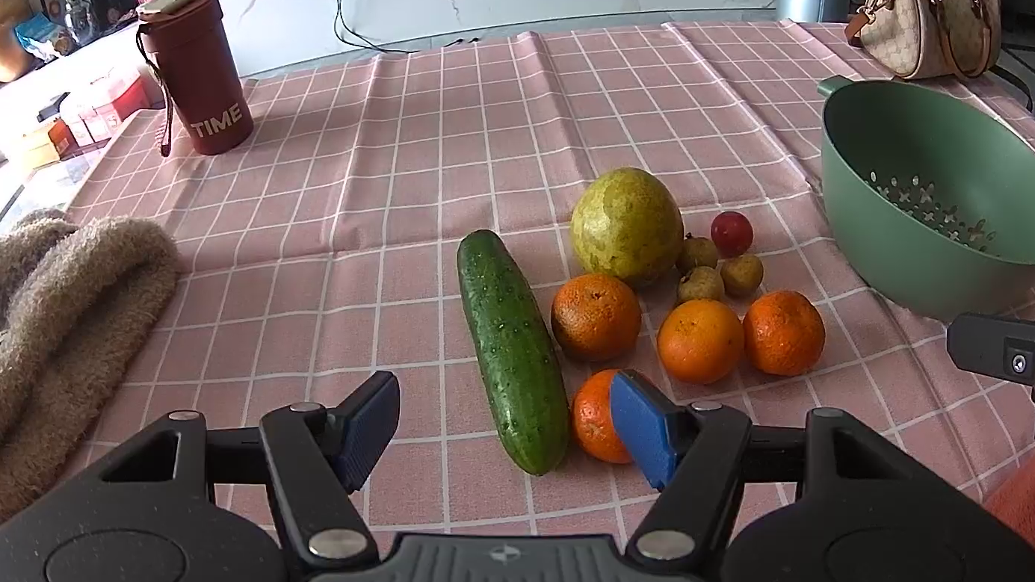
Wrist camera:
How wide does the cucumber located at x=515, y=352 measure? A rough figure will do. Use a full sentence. For the cucumber located at x=515, y=352, the width is 4 centimetres.
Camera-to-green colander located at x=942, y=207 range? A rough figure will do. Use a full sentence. The green colander located at x=942, y=207 is at a depth of 34 centimetres.
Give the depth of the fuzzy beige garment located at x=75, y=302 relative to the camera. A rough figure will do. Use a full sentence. The picture puts the fuzzy beige garment located at x=75, y=302 at a depth of 28 centimetres.
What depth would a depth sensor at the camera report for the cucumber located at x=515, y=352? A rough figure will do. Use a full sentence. The scene depth at the cucumber located at x=515, y=352 is 26 centimetres.
